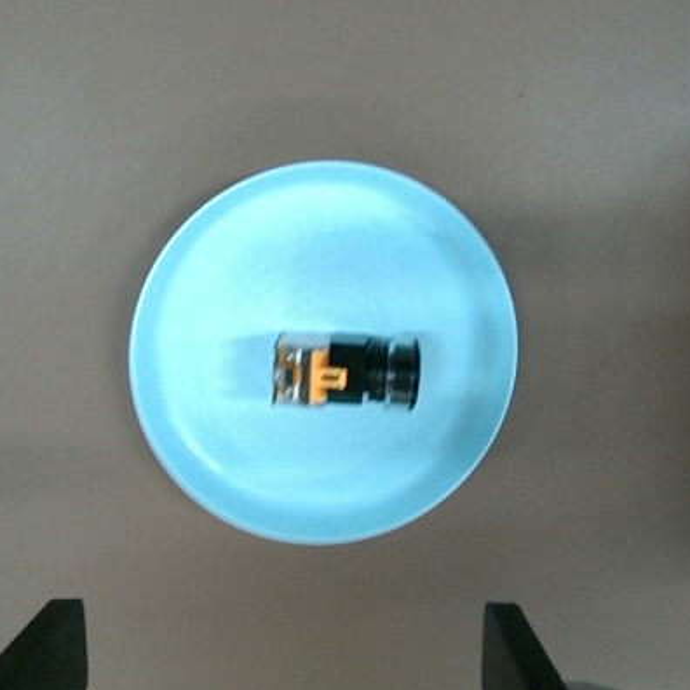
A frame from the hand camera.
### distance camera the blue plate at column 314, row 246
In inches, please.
12.7 in.

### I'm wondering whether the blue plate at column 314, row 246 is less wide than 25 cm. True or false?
True.

